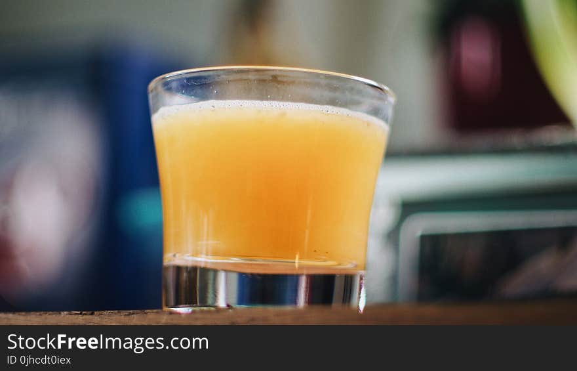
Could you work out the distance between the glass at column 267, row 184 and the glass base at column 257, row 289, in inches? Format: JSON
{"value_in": 1.6}
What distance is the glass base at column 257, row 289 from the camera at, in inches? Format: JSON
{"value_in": 12.8}
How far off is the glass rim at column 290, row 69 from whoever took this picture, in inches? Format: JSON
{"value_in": 13.5}
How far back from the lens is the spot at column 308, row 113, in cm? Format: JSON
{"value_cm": 35.1}
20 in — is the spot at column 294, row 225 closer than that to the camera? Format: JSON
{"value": true}
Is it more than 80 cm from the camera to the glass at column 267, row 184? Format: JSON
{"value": false}
